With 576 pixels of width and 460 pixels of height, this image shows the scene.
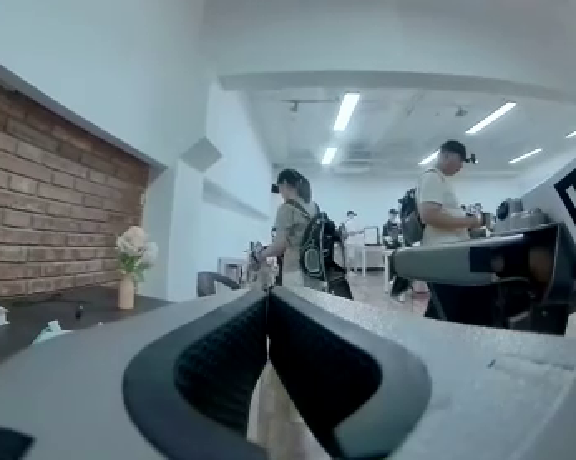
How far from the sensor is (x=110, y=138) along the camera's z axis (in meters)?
0.901

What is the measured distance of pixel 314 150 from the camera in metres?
4.883

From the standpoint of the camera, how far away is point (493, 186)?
4.600 m

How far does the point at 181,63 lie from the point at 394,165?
4.740 metres

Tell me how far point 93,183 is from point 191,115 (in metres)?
0.713

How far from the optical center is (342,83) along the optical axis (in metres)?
1.570

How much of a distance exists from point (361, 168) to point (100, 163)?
479.8 cm

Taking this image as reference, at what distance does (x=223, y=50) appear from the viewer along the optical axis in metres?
1.452

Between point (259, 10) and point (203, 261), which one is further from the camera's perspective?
point (203, 261)

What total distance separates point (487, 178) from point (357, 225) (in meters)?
3.004

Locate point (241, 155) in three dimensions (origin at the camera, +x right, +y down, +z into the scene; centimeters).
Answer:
(-58.6, -92.7, 302.0)

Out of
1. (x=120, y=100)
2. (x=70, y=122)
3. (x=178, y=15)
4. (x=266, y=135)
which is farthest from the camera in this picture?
(x=266, y=135)

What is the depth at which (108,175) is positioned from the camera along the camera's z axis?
104.0cm

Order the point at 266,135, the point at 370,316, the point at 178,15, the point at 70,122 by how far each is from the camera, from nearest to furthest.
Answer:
the point at 370,316
the point at 70,122
the point at 178,15
the point at 266,135

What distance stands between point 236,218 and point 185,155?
2.294 m

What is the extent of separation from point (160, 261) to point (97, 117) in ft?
2.887

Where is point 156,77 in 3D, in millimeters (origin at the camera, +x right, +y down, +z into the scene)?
(-711, -790, 1067)

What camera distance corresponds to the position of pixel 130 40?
2.606 feet

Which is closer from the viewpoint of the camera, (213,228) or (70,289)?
(70,289)

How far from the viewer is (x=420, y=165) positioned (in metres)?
5.012

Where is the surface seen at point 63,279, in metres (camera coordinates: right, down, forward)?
(-0.896, 0.260, 0.836)

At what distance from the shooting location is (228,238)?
10.827 feet
